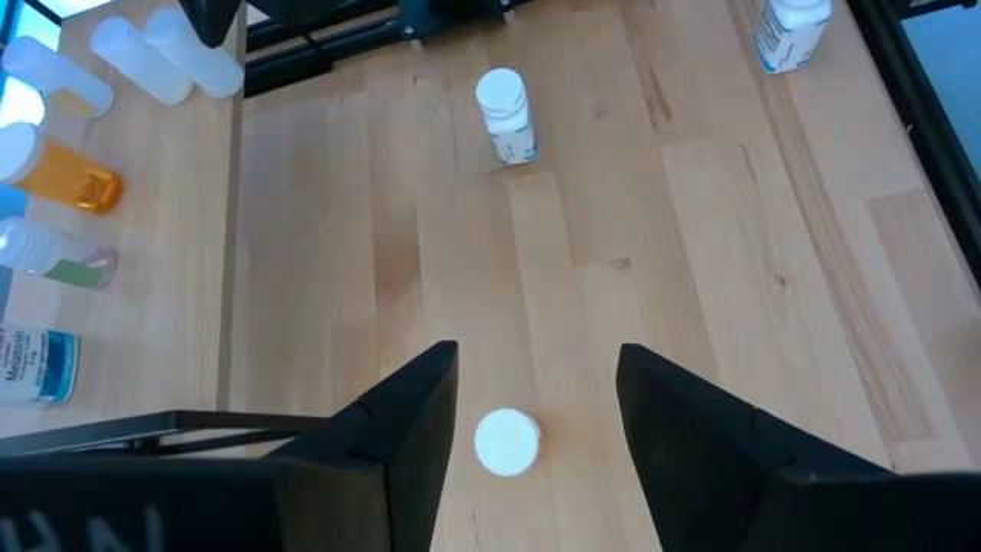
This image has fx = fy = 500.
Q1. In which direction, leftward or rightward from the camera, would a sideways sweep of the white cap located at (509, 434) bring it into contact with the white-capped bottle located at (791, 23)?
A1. rightward

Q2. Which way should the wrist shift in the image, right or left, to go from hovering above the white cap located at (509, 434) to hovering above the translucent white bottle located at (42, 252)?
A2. left

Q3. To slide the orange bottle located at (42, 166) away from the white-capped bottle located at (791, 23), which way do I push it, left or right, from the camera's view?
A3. left

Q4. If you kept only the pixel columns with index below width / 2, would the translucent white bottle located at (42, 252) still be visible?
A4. yes

